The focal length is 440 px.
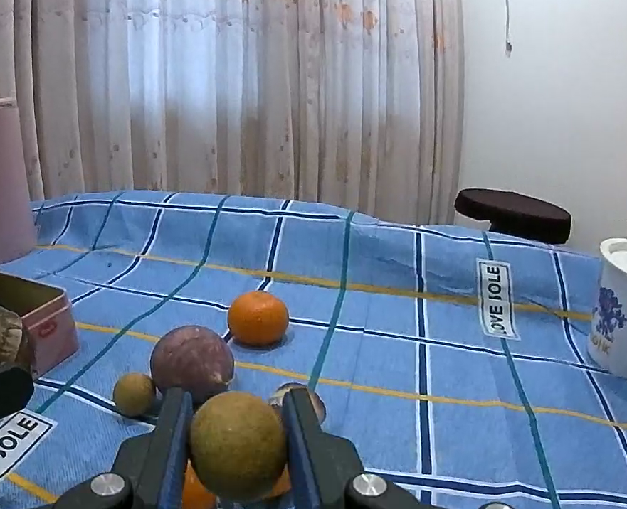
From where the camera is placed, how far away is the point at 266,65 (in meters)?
1.444

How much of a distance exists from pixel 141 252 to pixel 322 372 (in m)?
0.290

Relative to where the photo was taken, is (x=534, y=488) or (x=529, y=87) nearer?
(x=534, y=488)

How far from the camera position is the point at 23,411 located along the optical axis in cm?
21.4

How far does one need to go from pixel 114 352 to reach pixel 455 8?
2.599m

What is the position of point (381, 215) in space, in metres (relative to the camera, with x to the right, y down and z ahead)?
(0.346, -0.195, 2.176)

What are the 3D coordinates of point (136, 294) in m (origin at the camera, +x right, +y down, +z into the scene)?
(-0.168, 0.038, 0.392)

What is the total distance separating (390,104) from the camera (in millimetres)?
2043

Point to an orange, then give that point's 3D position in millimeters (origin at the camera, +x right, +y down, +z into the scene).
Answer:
[258,319], at (-40, 48, 321)

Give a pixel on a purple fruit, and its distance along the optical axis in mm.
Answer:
(193,360), 234 mm

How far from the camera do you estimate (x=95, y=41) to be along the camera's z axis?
101.3 centimetres

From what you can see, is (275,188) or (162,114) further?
(275,188)

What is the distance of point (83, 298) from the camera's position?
0.371 metres

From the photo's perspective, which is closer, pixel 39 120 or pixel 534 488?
pixel 534 488

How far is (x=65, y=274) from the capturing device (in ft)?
1.388

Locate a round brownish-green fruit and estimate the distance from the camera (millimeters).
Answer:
(239,446), 94 millimeters

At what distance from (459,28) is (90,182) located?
2200 millimetres

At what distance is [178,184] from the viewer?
4.493ft

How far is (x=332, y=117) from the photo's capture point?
1.718 metres

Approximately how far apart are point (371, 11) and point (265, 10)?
0.613 m
